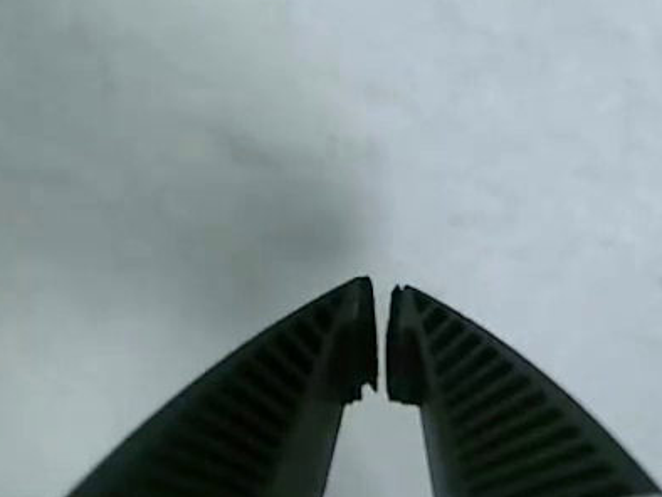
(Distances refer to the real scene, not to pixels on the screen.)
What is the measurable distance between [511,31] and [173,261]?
7.7cm

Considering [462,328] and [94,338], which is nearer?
[462,328]

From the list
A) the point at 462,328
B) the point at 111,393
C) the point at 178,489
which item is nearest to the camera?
the point at 178,489

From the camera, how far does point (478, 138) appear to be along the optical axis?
0.425 ft

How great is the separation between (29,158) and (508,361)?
9.4 cm

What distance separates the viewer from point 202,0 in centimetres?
12.5

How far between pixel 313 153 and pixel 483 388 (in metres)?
0.054

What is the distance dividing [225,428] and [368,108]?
60mm

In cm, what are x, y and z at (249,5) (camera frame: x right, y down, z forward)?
(-1.3, -4.0, 12.4)

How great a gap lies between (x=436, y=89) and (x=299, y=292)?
0.161 ft

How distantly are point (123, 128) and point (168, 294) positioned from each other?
35 millimetres

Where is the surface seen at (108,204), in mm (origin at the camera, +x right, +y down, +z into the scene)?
(-41, -8, 146)

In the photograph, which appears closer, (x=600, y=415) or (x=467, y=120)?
(x=467, y=120)

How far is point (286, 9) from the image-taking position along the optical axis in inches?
4.87

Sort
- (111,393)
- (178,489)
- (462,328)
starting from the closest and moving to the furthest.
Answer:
(178,489)
(462,328)
(111,393)

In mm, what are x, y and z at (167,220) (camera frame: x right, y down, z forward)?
(-31, -5, 146)

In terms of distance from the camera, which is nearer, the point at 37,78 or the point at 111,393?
the point at 37,78

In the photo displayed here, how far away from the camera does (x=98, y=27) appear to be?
0.130 m

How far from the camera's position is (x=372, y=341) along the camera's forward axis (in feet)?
0.408

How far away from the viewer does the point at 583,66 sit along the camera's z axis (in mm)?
120

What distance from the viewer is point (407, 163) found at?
134mm

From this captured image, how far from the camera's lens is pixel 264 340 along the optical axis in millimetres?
112

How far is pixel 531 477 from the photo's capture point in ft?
0.282
